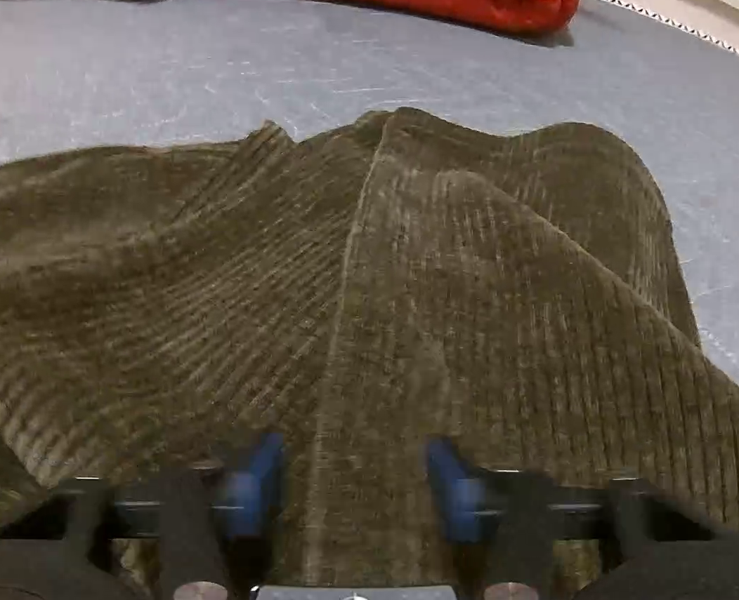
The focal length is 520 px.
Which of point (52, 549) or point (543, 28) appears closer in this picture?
point (52, 549)

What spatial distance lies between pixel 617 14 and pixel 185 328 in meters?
1.121

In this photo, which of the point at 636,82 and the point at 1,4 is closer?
the point at 636,82

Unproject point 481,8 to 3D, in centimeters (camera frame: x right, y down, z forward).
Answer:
(16.1, -41.8, 66.0)

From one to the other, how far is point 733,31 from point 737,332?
3.665 feet

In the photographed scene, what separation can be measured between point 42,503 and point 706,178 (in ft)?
1.766

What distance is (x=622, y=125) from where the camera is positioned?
1.556 feet

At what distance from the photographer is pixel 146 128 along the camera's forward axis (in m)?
0.387

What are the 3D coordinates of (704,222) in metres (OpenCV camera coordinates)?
(0.276, -0.066, 0.369)

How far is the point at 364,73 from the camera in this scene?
48.7 cm

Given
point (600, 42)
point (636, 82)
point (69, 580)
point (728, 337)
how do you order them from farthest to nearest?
1. point (600, 42)
2. point (636, 82)
3. point (728, 337)
4. point (69, 580)

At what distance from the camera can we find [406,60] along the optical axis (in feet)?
1.722

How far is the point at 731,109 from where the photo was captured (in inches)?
23.57

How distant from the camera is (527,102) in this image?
47.6 centimetres

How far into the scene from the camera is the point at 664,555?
0.058 m

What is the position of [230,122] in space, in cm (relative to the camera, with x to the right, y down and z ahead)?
(-11.1, -14.3, 39.6)

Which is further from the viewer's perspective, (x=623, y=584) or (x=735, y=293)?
(x=735, y=293)

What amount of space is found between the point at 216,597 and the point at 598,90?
0.628m

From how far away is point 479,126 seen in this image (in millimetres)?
425

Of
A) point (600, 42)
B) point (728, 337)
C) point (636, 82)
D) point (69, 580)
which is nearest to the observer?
point (69, 580)

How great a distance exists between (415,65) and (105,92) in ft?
1.034

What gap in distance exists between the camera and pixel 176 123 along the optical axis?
0.394 m
